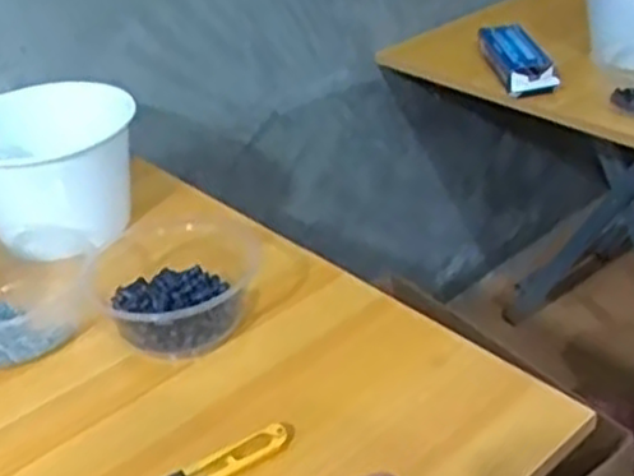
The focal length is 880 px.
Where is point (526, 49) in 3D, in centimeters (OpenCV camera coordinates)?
(22.4, -20.2, 92.4)

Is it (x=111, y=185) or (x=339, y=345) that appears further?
(x=111, y=185)

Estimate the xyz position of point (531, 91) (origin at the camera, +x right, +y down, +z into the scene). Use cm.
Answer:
(22.5, -15.4, 90.8)

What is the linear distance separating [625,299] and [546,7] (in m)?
0.499

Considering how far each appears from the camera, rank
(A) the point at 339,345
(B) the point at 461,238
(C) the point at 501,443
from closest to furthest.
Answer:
(C) the point at 501,443 < (A) the point at 339,345 < (B) the point at 461,238

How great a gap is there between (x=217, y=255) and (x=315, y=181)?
383mm

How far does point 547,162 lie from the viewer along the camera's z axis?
50.61 inches

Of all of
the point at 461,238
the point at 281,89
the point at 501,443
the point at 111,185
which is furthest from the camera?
the point at 461,238

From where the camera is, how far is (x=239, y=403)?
61.4 cm

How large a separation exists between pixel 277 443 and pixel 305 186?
1.825 feet

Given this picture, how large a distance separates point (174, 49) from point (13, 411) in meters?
0.412

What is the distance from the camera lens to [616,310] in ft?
4.139

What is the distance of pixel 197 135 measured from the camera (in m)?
0.967

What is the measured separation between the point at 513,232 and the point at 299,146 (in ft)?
1.494

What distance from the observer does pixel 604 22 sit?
2.910 ft

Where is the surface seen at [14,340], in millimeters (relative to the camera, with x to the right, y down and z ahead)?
(-220, 74, 663)

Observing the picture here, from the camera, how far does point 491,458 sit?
567 mm

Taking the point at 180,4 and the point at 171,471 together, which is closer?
the point at 171,471

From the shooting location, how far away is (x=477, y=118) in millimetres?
1194

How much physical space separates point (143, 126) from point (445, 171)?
46.9cm

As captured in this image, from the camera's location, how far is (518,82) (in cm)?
91.2

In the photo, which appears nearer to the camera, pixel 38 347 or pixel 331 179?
pixel 38 347

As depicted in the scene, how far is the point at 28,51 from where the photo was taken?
81.7 centimetres
